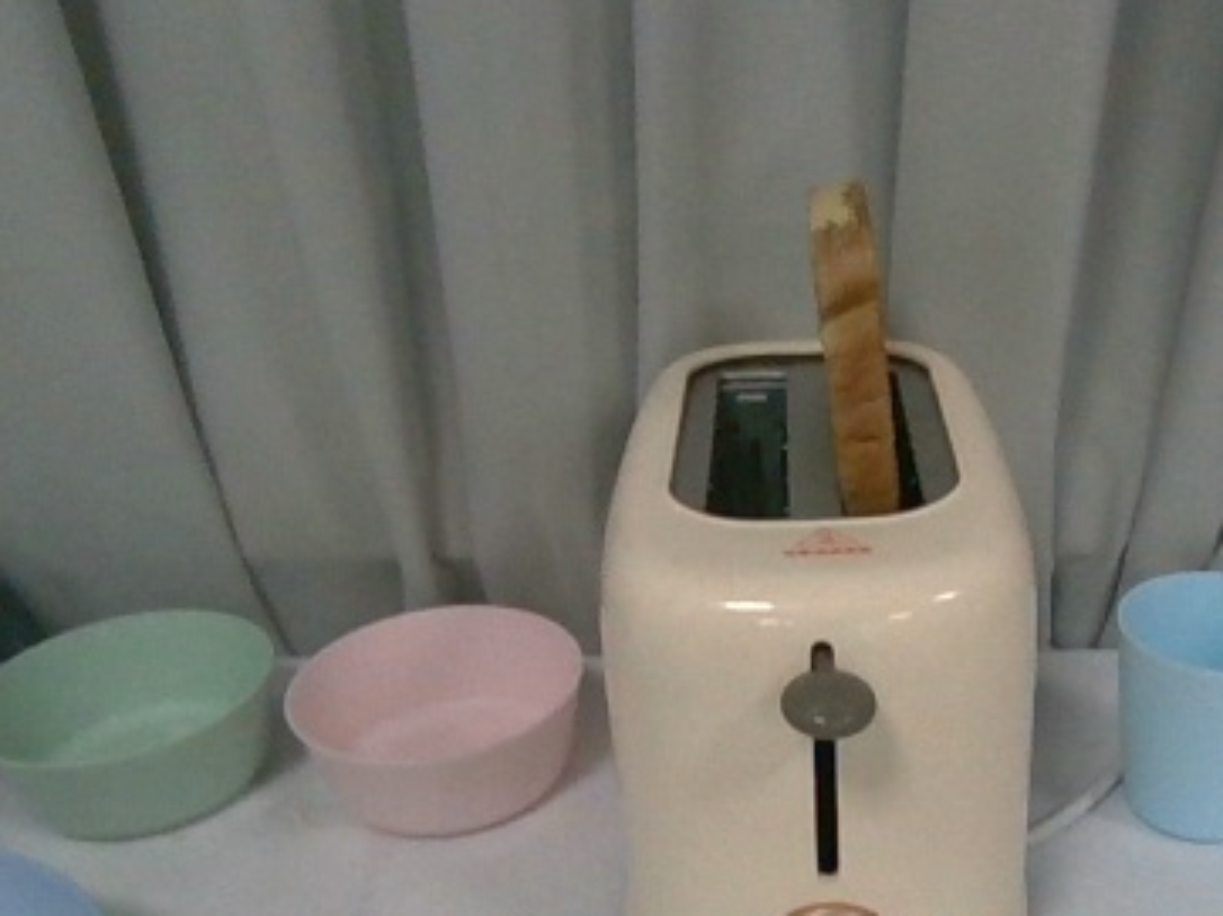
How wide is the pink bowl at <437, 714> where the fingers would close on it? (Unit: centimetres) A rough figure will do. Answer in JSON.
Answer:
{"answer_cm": 11}
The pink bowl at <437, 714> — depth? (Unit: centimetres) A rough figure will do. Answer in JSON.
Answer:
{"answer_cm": 59}
